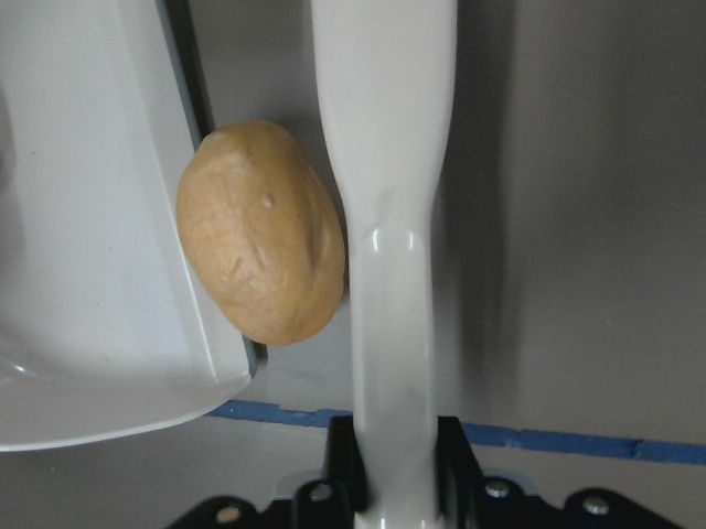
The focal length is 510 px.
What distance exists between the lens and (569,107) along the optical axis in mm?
216

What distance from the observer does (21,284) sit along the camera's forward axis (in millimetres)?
270

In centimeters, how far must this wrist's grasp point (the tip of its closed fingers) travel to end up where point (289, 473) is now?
12.2

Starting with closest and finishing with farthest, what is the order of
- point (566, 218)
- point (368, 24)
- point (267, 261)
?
point (368, 24)
point (267, 261)
point (566, 218)

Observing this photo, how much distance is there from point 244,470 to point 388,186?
192mm

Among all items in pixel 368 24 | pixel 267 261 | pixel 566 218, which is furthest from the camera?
pixel 566 218

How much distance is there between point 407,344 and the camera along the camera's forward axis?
0.14 m

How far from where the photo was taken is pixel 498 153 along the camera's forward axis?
22.3 centimetres

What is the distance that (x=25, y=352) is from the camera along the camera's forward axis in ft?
0.91

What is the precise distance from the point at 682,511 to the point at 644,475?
0.02m

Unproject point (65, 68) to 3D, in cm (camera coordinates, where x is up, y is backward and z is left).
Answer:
(9.5, -24.6, 14.0)

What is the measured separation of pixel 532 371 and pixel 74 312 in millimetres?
231

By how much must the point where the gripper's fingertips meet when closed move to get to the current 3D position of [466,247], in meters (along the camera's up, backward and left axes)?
(0.065, -0.071, -0.038)

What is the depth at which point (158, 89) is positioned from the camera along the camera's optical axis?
0.24 m

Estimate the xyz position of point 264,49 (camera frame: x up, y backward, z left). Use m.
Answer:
(0.097, -0.231, 0.041)

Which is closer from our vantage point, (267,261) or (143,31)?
(267,261)

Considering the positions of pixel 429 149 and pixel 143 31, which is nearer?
pixel 429 149

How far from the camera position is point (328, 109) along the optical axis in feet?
0.46

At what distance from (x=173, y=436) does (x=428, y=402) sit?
18.1 centimetres

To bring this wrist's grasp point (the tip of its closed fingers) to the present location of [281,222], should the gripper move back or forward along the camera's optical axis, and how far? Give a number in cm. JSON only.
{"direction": "forward", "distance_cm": 2.4}

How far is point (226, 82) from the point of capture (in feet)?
0.78

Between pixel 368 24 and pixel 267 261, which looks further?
pixel 267 261

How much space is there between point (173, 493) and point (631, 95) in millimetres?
293

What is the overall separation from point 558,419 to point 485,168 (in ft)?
0.39

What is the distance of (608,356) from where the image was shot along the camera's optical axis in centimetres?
22.9

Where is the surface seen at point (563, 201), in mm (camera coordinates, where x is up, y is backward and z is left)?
(27, -222, -90)

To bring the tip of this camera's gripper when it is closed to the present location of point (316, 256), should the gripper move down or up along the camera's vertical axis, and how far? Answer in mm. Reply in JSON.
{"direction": "up", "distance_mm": 61}
